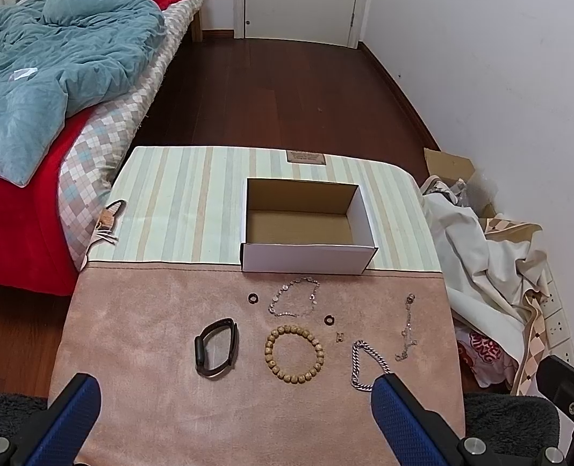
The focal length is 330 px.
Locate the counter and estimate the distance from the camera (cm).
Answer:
(135, 398), 33.1 cm

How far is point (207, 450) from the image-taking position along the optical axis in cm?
31.0

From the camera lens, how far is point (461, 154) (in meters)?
1.244

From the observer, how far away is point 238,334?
1.330 feet

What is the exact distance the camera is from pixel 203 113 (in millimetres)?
1471

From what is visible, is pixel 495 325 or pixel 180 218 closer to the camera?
pixel 180 218

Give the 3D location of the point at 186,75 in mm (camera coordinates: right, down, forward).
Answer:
(-548, -944, 1721)

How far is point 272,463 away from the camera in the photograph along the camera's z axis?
312mm

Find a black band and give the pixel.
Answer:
(214,355)

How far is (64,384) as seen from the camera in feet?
1.051

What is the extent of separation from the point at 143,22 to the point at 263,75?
1002mm

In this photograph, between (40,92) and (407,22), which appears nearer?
(40,92)

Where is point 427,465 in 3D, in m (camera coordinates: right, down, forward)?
(0.041, 0.059, 0.067)

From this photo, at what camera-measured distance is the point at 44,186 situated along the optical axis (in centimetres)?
47.8

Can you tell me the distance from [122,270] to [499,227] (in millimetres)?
988

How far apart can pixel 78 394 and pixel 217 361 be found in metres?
0.323

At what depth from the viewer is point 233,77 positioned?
1.745 meters

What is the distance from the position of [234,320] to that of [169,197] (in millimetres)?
248

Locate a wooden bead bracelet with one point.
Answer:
(295,352)
